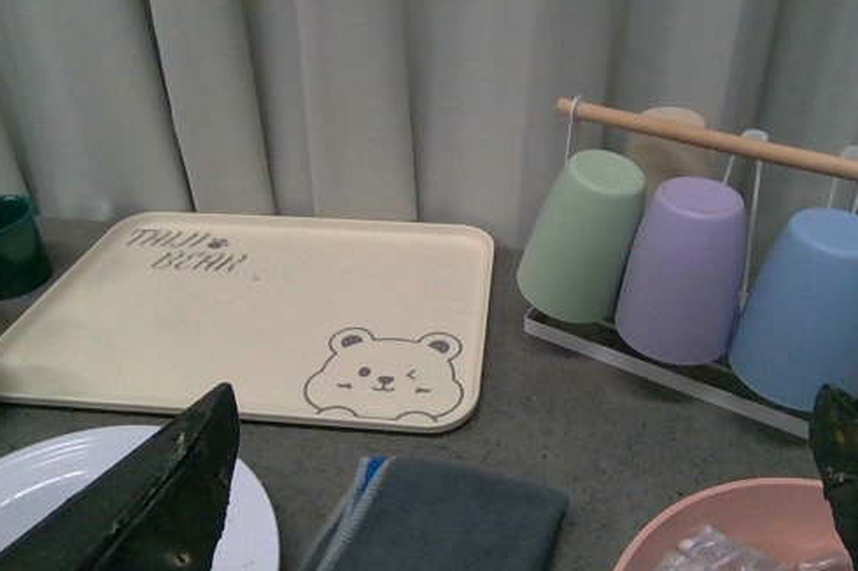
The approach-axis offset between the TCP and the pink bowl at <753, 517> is 13.3 cm.
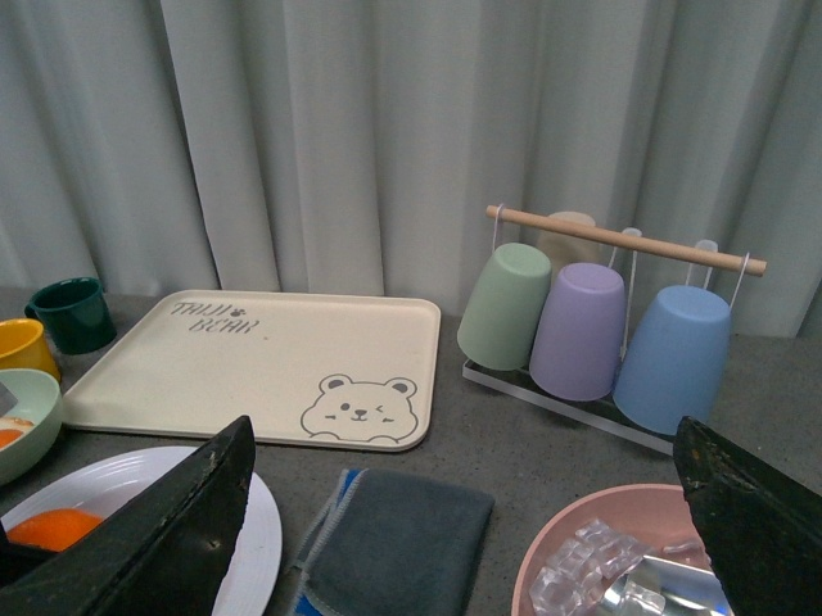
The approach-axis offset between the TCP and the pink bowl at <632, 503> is 13.4 cm.
